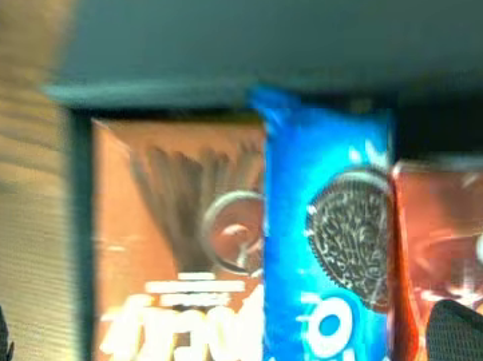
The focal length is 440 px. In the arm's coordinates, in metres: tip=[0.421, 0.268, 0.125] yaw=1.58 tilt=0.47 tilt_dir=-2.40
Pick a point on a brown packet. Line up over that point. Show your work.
Brown packet: at (177, 286)
Where the gripper would land: (297, 224)
Gap right in the picture: about -0.036 m
Gap up in the picture: about -0.015 m
Picture right, in the arm's axes = (cos(yaw), sin(yaw)) = (cos(1.58), sin(1.58)) = (-0.009, 1.000)
Picture up, in the arm's axes = (-sin(yaw), cos(yaw)) = (-1.000, -0.009)
Move = gap right * picture right + gap up * picture up = -0.036 * (-0.009, 1.000) + (-0.015) * (-1.000, -0.009) = (0.015, -0.036) m
Target = tip + move = (0.421, 0.268) + (0.015, -0.036) = (0.436, 0.232) m
Length of the move = sqrt(0.015^2 + (-0.036)^2) = 0.039 m
Lined up already (within 0.02 m)? 0.039 >= 0.02, so no
